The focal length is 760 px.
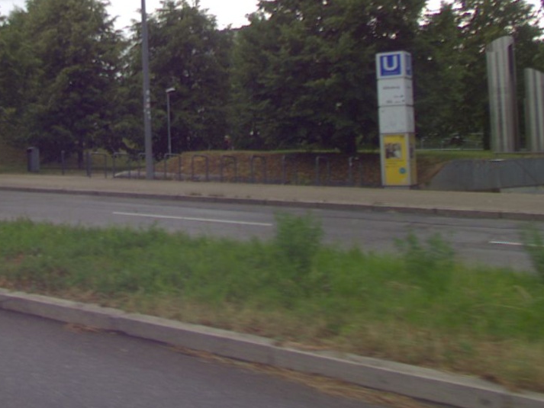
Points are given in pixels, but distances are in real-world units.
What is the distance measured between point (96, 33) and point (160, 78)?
240 inches

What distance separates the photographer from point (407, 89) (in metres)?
22.2

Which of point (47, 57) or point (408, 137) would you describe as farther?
point (47, 57)

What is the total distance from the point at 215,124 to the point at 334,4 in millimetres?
12588

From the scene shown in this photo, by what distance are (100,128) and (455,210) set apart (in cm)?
2138

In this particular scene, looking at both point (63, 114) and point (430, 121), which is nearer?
point (430, 121)

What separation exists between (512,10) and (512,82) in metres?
6.66

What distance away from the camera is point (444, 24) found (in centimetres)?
2497

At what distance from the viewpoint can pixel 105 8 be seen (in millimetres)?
33447

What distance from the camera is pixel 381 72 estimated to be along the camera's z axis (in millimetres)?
22340

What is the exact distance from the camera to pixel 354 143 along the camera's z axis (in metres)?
26.5

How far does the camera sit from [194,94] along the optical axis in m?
40.7

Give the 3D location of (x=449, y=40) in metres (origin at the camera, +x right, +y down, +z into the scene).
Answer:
(5.29, -4.93, 24.77)

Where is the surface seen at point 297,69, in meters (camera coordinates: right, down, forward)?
(0.74, -3.92, 23.39)

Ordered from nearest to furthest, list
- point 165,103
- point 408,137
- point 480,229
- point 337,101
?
point 480,229 → point 408,137 → point 337,101 → point 165,103

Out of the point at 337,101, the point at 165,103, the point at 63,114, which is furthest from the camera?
the point at 165,103

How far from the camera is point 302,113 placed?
23.6 m

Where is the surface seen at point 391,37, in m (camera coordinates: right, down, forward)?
(3.47, -4.85, 23.68)

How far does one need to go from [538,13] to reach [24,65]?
2162 cm

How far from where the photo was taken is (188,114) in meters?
38.3

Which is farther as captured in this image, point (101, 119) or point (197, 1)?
point (197, 1)

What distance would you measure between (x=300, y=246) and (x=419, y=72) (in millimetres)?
15278

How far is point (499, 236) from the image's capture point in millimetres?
11550
